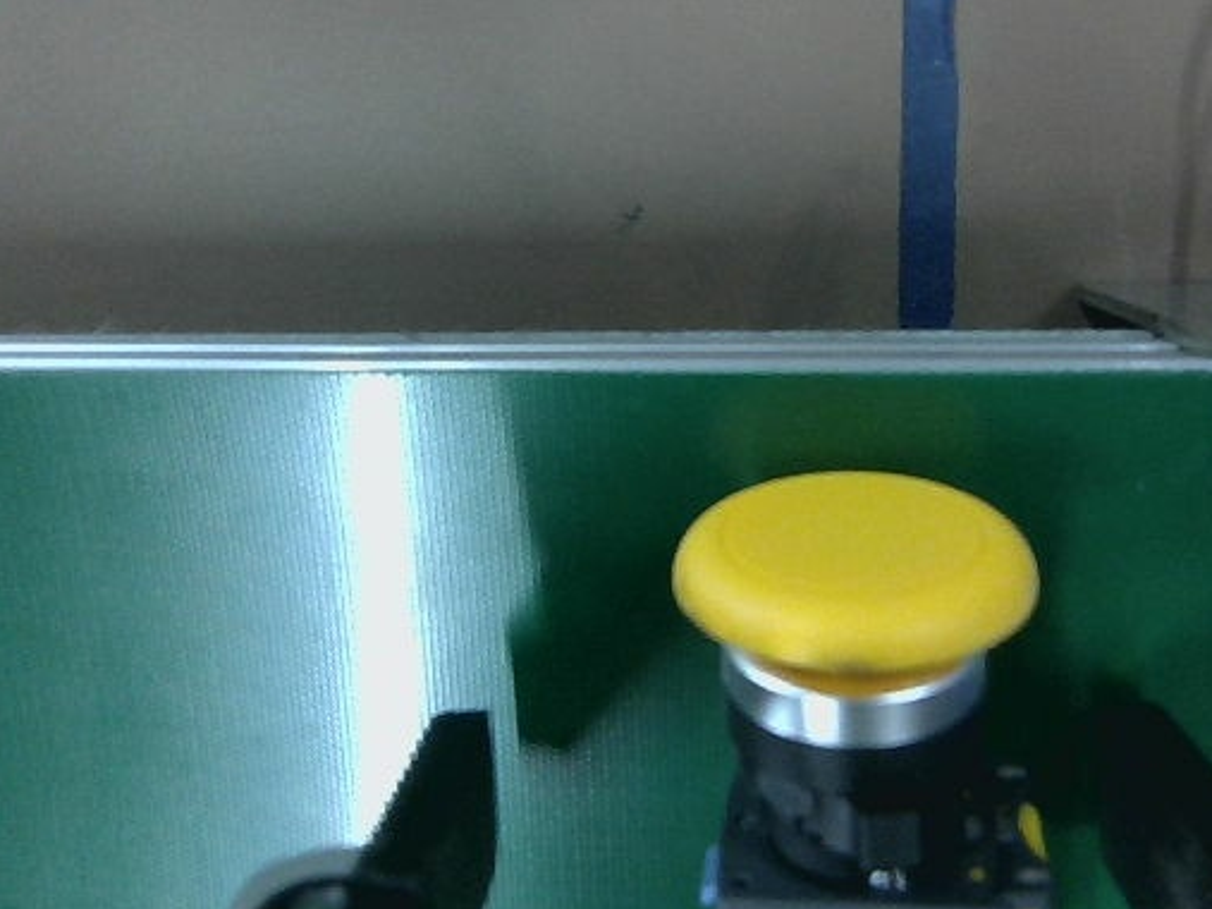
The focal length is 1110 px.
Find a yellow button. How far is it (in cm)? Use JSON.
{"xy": [852, 580], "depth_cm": 12.0}
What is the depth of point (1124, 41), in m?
0.199
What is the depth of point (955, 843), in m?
0.113
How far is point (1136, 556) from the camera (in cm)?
14.3
